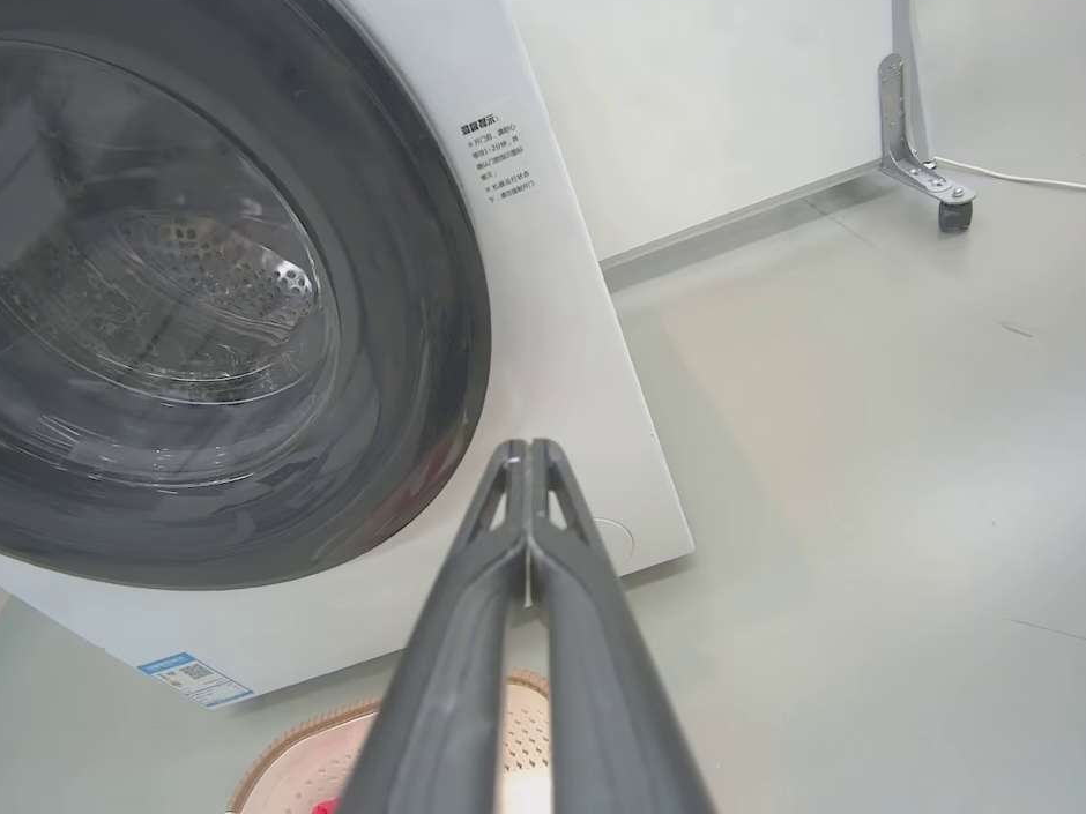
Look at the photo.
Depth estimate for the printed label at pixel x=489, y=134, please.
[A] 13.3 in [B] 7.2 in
A
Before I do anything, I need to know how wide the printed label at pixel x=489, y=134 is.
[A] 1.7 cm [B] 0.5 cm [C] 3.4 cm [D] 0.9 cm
C
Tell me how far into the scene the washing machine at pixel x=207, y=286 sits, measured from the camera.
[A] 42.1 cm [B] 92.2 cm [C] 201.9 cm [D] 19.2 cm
A
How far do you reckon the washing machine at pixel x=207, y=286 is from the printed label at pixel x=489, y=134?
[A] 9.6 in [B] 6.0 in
A
